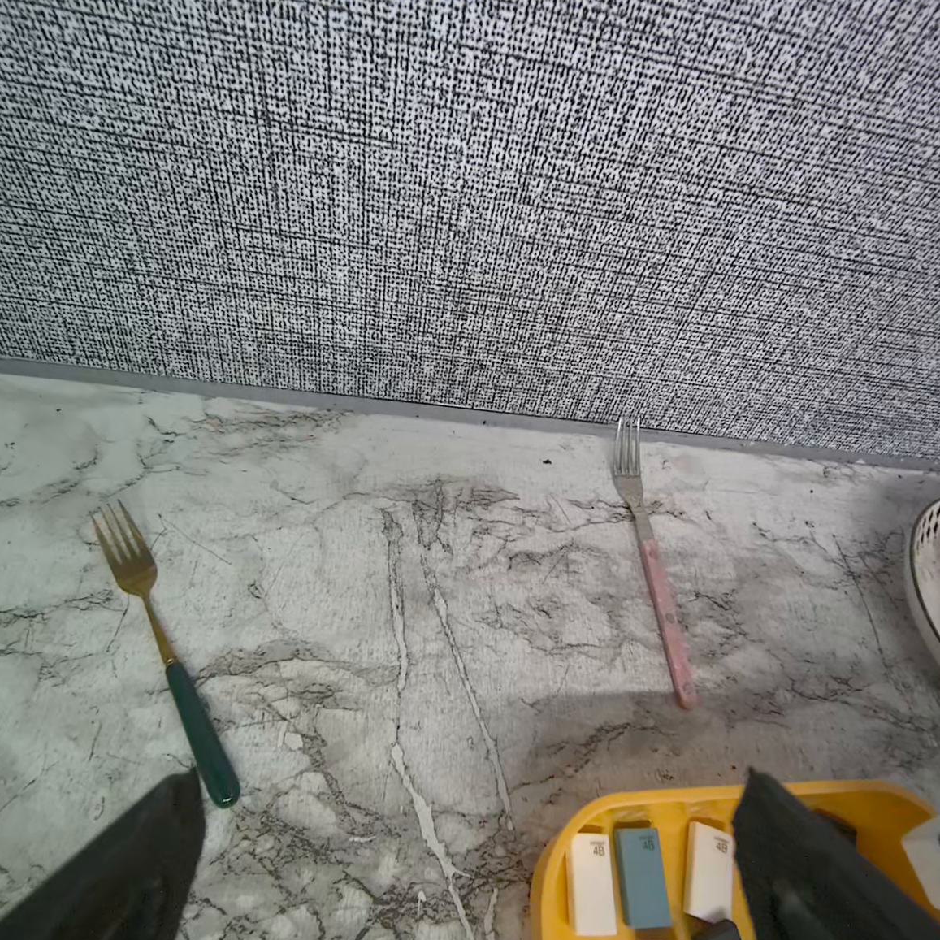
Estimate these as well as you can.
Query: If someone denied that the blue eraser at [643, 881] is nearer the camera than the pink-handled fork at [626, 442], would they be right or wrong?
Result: wrong
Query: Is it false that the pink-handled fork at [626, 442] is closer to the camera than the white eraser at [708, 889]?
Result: yes
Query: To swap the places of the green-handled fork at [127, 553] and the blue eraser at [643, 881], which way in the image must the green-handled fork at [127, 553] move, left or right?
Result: right
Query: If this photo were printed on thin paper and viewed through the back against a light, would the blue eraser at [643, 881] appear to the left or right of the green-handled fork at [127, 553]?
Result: left
